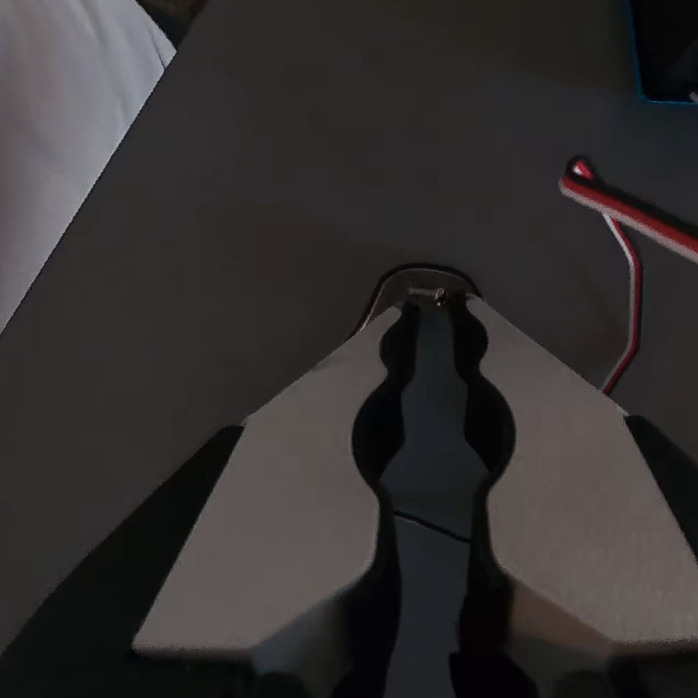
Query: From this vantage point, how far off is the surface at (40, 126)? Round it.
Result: Its depth is about 23cm.
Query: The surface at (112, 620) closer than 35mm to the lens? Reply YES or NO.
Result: NO.
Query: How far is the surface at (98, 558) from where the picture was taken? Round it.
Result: Approximately 8cm.
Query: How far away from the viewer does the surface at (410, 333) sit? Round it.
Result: The camera is 13cm from the surface at (410, 333).
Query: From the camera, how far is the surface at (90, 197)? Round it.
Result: Close to 18cm.
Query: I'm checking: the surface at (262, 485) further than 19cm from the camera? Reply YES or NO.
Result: NO.
